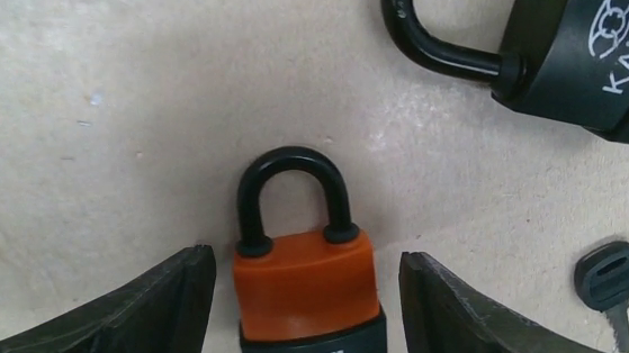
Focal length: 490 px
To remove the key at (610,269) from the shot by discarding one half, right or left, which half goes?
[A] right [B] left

[A]

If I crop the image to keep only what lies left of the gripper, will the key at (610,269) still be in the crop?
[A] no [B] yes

[A]

